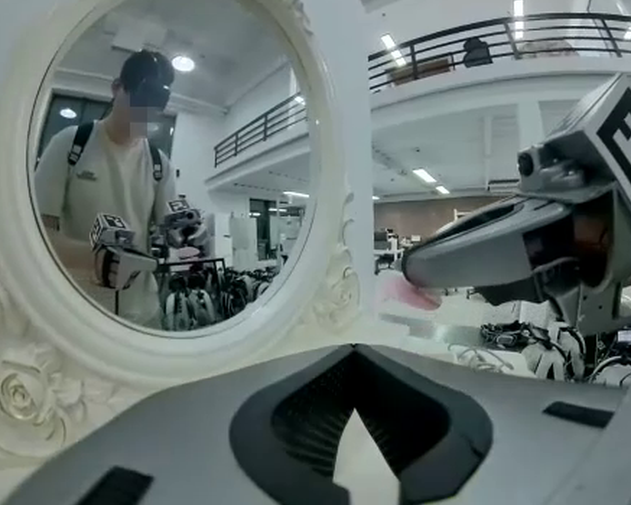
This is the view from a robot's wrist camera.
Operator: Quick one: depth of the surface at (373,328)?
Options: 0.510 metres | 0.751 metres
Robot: 0.510 metres
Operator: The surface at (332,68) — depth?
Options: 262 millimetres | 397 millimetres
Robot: 397 millimetres
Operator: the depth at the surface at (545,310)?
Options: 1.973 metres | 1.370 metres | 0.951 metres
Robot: 1.370 metres
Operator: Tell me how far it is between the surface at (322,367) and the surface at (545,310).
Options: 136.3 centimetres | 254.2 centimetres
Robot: 254.2 centimetres
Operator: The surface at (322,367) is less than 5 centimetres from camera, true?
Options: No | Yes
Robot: No
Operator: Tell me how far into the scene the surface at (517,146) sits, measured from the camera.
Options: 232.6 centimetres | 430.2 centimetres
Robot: 232.6 centimetres
